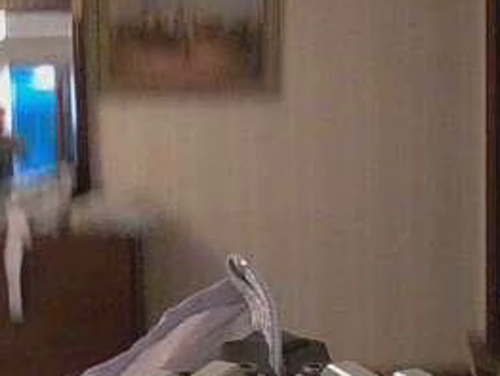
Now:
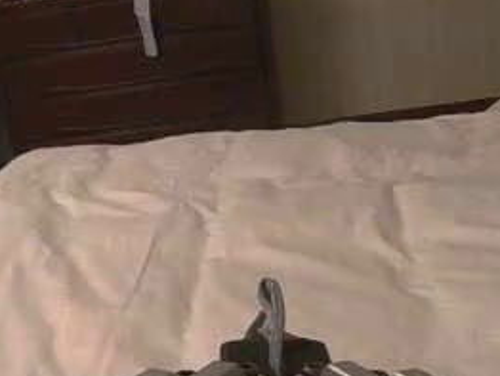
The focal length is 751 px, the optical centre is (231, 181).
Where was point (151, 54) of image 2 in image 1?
[15, 317]
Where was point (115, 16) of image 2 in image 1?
out of view
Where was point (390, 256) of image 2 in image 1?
out of view
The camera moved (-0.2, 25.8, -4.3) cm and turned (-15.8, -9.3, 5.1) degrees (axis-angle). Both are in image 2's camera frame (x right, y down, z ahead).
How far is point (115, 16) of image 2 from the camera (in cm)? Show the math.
In image 1: out of view, so can't triangulate
Depth ≈ 298.0 cm
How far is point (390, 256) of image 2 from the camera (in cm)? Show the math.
In image 1: out of view, so can't triangulate
Depth ≈ 99.5 cm
